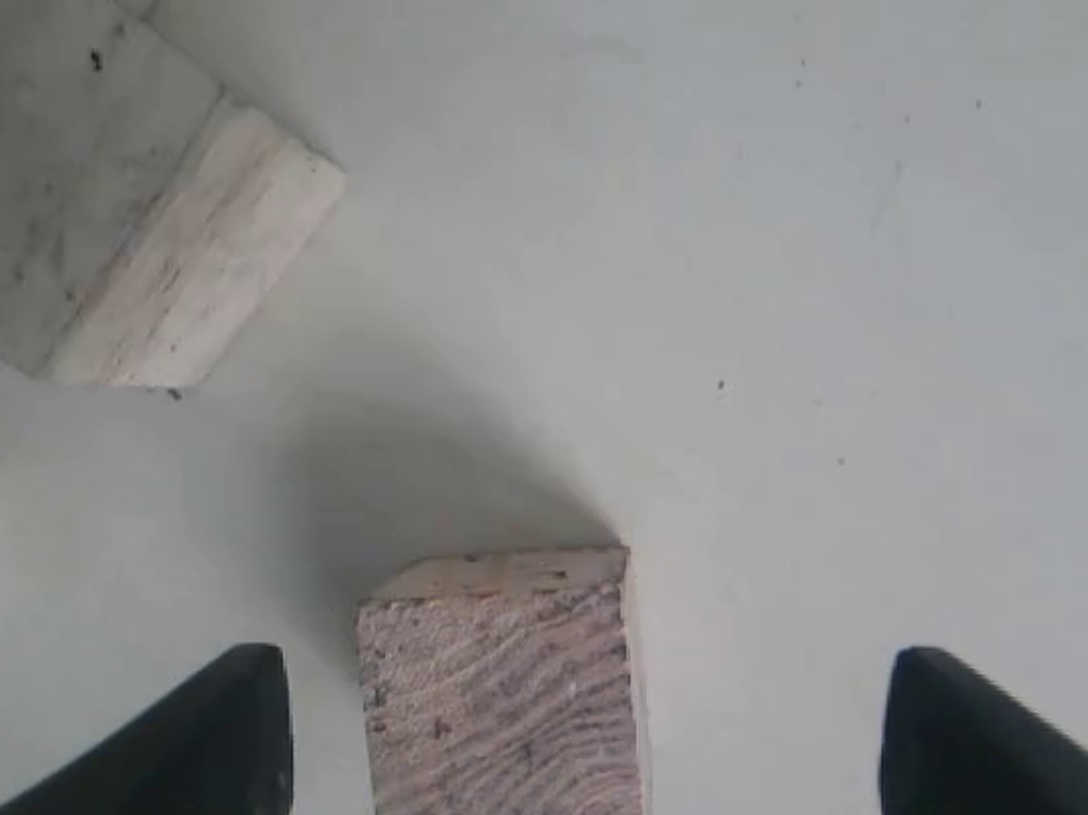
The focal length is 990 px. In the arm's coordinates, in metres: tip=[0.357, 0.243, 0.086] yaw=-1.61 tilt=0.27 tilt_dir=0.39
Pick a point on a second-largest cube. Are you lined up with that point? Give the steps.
Second-largest cube: pixel (117, 211)
Going straight down, the gripper lands at: (624, 598)
Error right in the image ≈ -0.088 m
Error up in the image ≈ 0.065 m
Image right, in the arm's axes = (cos(yaw), sin(yaw)) = (cos(-1.61), sin(-1.61)) = (-0.039, -0.999)
Image up, in the arm's axes = (-sin(yaw), cos(yaw)) = (0.999, -0.039)
Move = error right * image right + error up * image up = -0.088 * (-0.039, -0.999) + 0.065 * (0.999, -0.039) = (0.068, 0.085) m
Goal = tip + move = (0.357, 0.243) + (0.068, 0.085) = (0.425, 0.328) m
Length of the move = sqrt(0.068^2 + 0.085^2) = 0.109 m
Lined up (within 0.02 m)? 0.109 >= 0.02, so no
